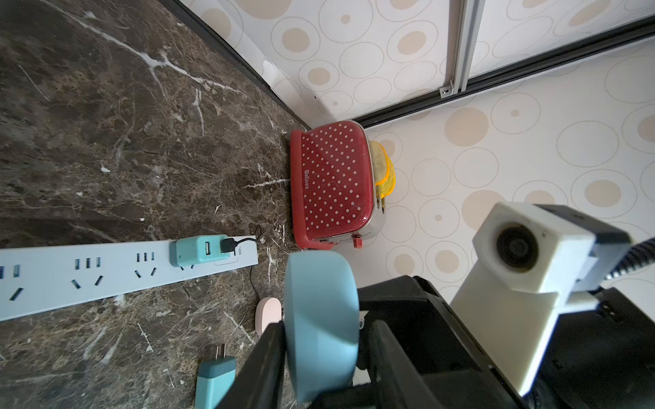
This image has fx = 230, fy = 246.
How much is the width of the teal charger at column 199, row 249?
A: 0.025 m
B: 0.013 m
A
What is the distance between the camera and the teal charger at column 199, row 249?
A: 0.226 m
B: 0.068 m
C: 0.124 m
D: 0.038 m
A
